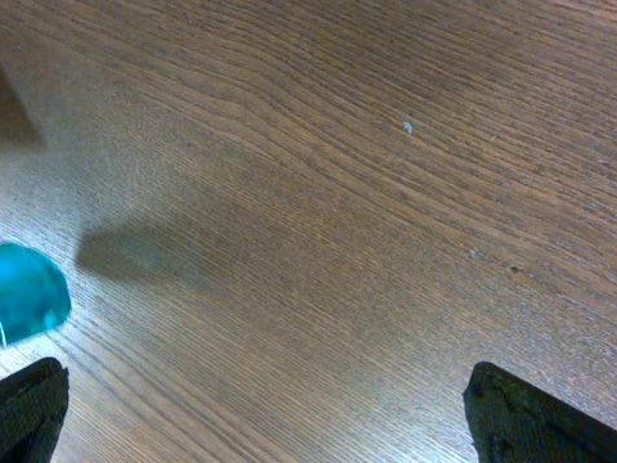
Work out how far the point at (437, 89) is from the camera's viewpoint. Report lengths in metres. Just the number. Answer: 0.191
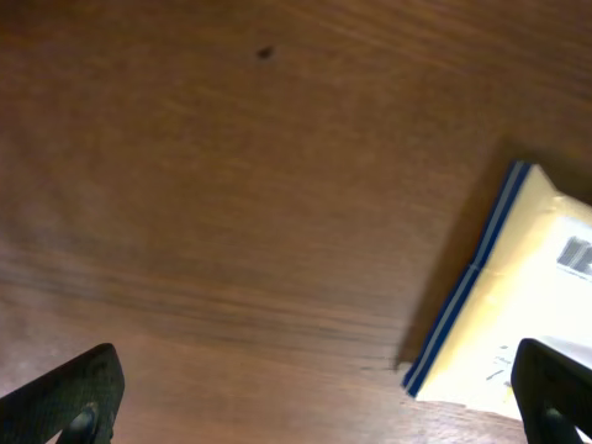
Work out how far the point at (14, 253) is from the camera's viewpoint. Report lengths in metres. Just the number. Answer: 0.210
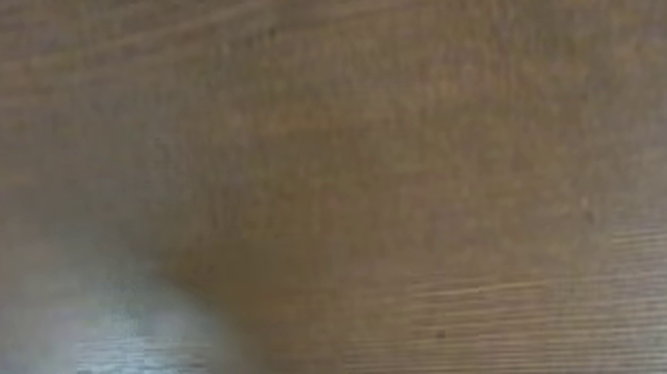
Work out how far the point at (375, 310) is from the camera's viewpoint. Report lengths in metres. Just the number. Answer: 0.252
